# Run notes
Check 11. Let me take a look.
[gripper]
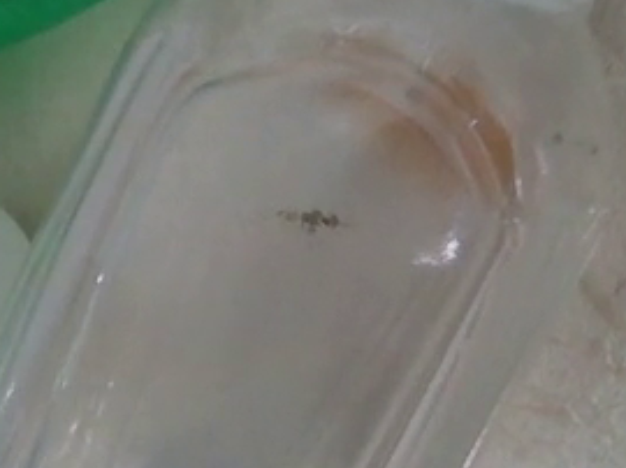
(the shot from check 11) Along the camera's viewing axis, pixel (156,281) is 10 cm out.
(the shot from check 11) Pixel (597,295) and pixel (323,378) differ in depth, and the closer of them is pixel (323,378).
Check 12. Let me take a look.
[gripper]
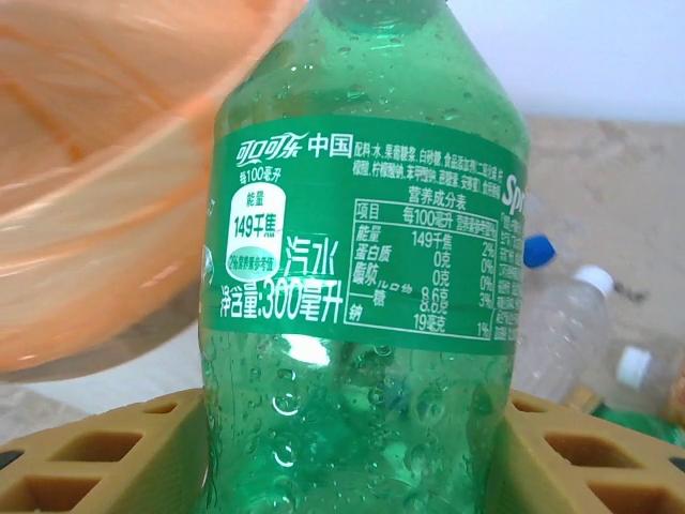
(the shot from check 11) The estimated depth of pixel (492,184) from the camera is 10 cm.
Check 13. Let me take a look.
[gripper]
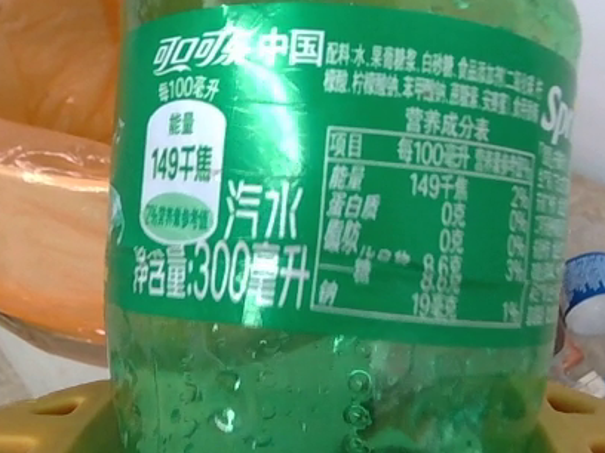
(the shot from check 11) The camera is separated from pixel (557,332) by 15 cm.
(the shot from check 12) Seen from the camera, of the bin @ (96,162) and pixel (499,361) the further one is the bin @ (96,162).
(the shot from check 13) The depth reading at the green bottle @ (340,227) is 6 cm.
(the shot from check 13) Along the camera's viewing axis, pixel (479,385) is 6 cm out.
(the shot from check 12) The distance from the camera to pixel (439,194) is 6 cm.
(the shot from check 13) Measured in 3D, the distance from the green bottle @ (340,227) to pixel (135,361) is 3 cm.
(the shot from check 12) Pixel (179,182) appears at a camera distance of 14 cm.
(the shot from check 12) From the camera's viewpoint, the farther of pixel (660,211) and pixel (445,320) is pixel (660,211).
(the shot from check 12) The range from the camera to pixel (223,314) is 7 cm.
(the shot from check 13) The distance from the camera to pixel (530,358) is 7 cm.
